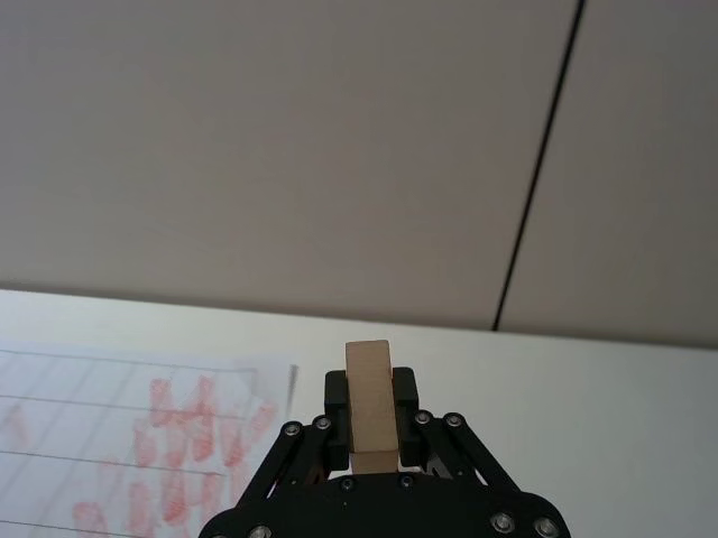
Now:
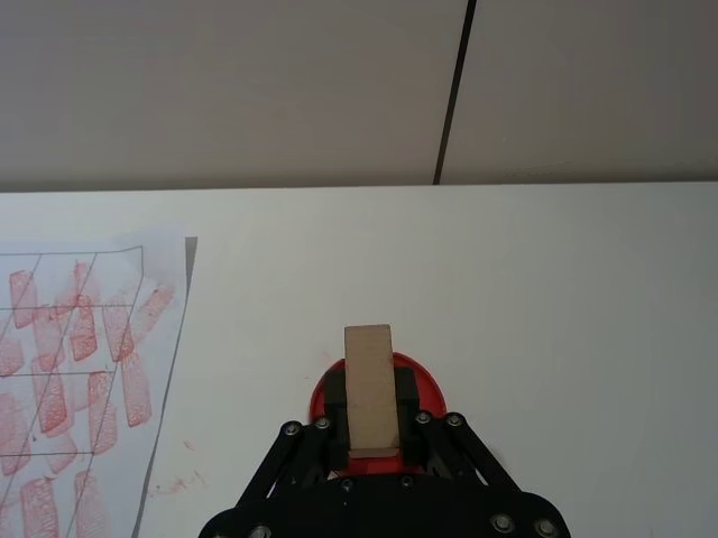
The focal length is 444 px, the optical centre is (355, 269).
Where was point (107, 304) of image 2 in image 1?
[223, 415]
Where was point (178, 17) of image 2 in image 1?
[313, 209]
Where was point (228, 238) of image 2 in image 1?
[323, 368]
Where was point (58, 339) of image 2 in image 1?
[184, 440]
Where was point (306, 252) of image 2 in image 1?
hidden
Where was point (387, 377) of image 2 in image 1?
moved
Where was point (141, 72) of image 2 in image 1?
[278, 240]
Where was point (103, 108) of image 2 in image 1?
[244, 261]
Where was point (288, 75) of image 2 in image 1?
[386, 249]
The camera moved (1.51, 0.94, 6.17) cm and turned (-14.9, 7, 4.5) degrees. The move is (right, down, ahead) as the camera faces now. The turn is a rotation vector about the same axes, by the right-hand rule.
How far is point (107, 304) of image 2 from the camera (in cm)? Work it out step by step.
Same point in image 1: (223, 415)
Lens distortion: small
Corrected for the turn = (223, 415) rotated by (14.9, -7, -4.5) degrees = (178, 310)
Shift in x = 178 - 107 = 71 px
Pixels from centre = 178 - 355 = -177 px
Depth = (focal length * move right - pixels from centre * move ahead) / shift = (444 * 1.51 - (-177) * 6.17) / 71 = (670.44 - (-1092.09)) / 71 = 1762.53 / 71 = 24.8 cm
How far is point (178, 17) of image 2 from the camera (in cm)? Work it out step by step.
Same point in image 1: (313, 209)
Lens distortion: small
Corrected for the turn = (313, 209) rotated by (14.9, -7, -4.5) degrees = (242, 88)
Shift in y = 88 - 17 = 71 px
Pixels from centre = 88 - 269 = -181 px
Depth = (focal length * move down - pixels from centre * move ahead) / shift = (444 * 0.94 - (-181) * 6.17) / 71 = (417.36 - (-1116.77)) / 71 = 1534.13 / 71 = 21.6 cm
